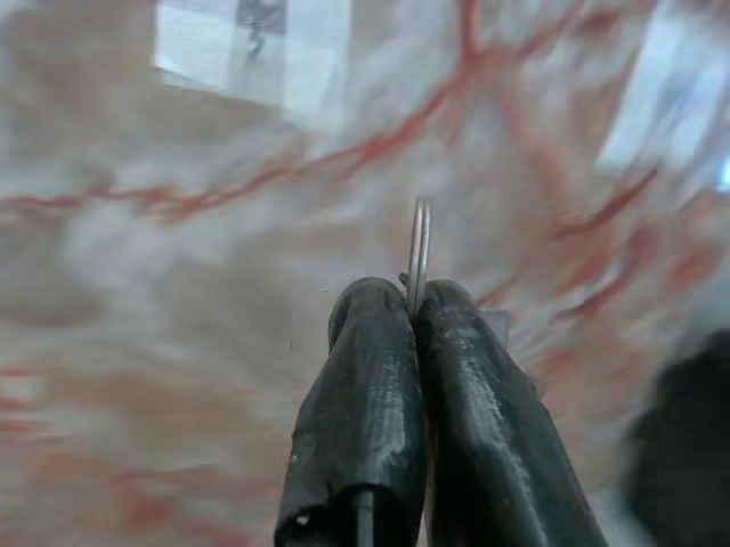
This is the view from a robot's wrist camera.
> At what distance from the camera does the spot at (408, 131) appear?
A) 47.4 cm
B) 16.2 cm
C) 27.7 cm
C) 27.7 cm
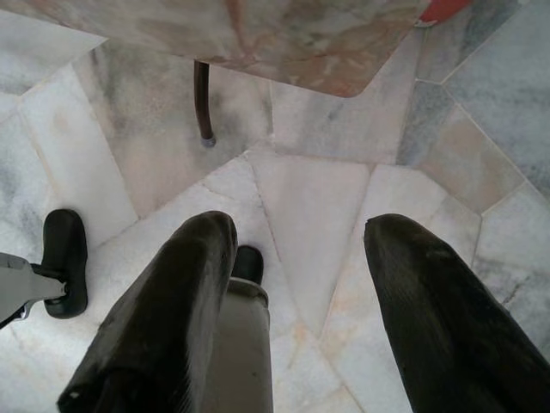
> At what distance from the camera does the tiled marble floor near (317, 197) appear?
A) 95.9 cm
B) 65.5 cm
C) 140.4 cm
B) 65.5 cm
